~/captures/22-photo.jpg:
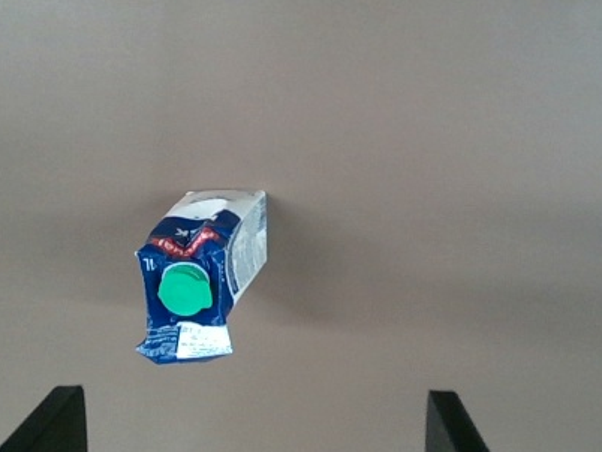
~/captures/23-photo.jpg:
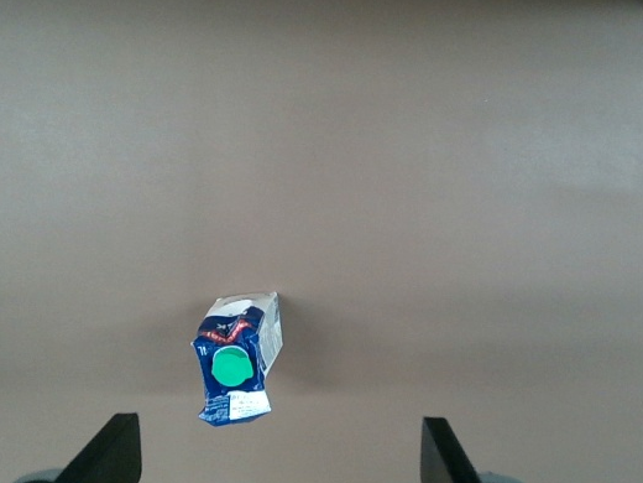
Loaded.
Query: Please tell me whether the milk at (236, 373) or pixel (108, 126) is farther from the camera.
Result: Farther: pixel (108, 126)
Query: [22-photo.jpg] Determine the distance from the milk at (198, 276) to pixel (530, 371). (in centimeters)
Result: Somewhere around 37.7 centimeters.
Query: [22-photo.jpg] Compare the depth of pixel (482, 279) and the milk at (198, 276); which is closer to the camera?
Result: The closer one is the milk at (198, 276).
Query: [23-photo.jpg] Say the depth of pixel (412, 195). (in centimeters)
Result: Roughly 58.1 centimeters.
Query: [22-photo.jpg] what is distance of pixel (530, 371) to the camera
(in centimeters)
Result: Roughly 57.5 centimeters.
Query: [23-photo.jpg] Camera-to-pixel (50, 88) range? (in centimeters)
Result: The depth is 55.4 centimeters.
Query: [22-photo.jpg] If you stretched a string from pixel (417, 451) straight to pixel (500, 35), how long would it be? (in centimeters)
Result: Around 41.5 centimeters.
